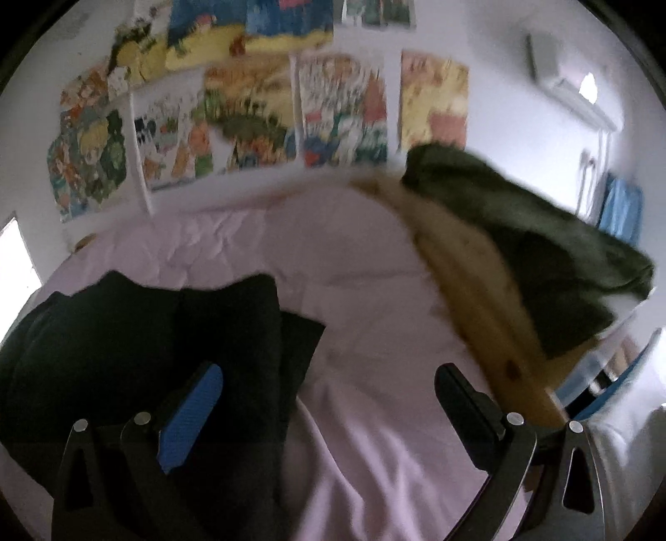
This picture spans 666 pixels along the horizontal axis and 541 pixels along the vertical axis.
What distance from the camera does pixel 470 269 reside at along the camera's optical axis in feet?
1.029

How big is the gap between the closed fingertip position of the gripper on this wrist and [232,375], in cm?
8.0

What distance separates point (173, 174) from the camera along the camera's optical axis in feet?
2.113

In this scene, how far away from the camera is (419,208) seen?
17.45 inches

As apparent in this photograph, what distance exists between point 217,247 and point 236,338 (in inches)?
16.05

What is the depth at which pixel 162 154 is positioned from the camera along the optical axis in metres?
0.595

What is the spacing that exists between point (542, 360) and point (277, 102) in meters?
0.812

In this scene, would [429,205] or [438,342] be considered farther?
[429,205]

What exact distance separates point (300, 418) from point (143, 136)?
89.7cm

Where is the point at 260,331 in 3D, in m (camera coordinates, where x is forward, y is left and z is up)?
(0.195, 0.055, -0.035)

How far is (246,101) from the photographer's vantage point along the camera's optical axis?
560 millimetres

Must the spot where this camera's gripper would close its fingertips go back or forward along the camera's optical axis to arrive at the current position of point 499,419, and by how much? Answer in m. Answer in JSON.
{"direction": "back", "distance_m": 0.068}

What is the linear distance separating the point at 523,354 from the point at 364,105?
2.441 ft

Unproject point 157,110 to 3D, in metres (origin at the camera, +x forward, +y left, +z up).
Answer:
(0.503, 0.532, 0.547)

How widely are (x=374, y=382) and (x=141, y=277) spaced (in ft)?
1.737

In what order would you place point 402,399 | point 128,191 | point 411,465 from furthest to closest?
point 128,191, point 402,399, point 411,465

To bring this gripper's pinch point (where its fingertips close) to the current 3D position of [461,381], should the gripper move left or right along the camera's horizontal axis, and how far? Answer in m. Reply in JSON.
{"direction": "right", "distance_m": 0.050}

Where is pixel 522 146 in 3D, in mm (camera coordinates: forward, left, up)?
(694, -792, 579)

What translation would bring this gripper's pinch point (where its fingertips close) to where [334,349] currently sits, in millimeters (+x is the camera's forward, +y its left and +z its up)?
(153, -4, -34)

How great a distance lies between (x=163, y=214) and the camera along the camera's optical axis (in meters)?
0.718

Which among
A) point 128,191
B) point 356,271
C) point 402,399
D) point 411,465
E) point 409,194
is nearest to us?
point 411,465

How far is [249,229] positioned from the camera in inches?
22.67

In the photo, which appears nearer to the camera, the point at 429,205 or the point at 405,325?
the point at 405,325

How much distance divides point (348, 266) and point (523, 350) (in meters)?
0.275

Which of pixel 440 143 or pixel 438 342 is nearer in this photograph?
pixel 438 342

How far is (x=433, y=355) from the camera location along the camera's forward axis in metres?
0.248

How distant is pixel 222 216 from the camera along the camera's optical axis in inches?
24.63
